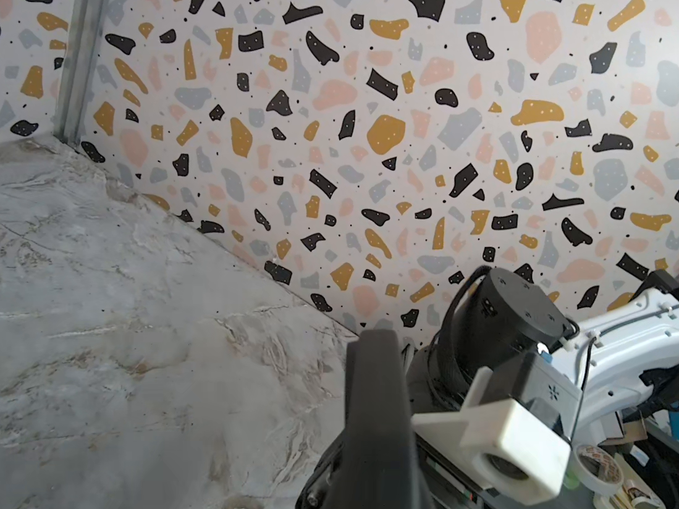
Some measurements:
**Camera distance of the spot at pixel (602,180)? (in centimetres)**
around 63.0 centimetres

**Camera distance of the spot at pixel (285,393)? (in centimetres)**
around 58.4 centimetres

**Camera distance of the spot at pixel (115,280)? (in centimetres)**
around 58.9 centimetres

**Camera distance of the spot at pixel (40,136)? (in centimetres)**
around 73.6 centimetres

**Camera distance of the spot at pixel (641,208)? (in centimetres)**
around 62.6 centimetres

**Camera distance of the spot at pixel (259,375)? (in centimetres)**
around 58.6 centimetres

